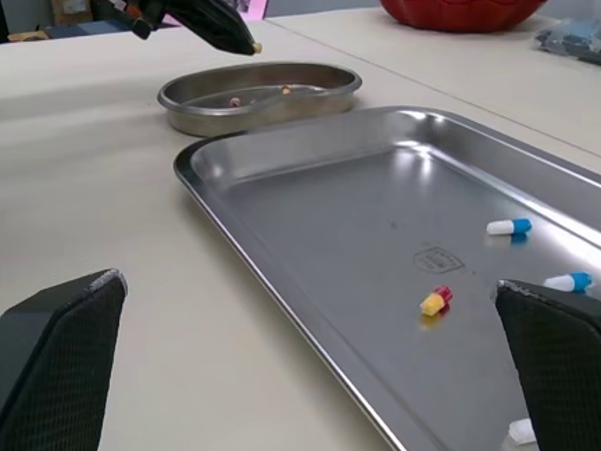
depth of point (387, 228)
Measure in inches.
12.0
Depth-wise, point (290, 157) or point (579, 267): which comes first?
point (579, 267)
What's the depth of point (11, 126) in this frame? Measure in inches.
17.1
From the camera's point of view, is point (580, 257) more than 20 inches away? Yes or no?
No.
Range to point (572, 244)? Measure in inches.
11.5
